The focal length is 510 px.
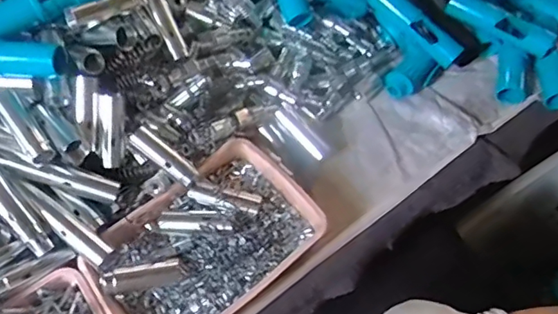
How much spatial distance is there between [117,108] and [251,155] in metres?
0.137

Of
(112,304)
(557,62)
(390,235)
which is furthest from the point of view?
(557,62)

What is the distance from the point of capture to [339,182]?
53.9cm

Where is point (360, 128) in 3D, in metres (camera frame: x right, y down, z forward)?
(0.091, -0.032, 0.580)

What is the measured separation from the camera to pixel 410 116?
1.933 feet

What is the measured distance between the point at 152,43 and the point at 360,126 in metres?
0.244

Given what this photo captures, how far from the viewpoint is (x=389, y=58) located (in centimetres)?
62.5

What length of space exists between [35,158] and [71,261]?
3.89 inches

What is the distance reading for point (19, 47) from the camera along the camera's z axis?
0.453 m

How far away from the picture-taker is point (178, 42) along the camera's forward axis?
52.7 cm

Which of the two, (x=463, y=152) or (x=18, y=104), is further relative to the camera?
(x=463, y=152)

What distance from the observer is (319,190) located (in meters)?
0.537

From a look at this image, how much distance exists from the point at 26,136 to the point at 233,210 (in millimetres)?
196

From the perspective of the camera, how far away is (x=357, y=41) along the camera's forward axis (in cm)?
63.8

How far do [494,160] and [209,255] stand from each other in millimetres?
322

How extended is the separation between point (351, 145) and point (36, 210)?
324mm

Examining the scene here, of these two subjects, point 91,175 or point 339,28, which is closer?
point 91,175

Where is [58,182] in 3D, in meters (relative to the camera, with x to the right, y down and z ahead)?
(-0.202, 0.023, 0.463)

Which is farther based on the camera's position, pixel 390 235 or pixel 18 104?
pixel 390 235

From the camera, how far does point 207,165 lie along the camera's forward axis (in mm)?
514

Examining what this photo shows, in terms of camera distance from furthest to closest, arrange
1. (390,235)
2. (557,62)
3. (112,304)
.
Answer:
(557,62), (390,235), (112,304)

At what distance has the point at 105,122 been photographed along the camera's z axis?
479 mm

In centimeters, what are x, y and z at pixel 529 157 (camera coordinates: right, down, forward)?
(51.4, 0.2, 106.8)
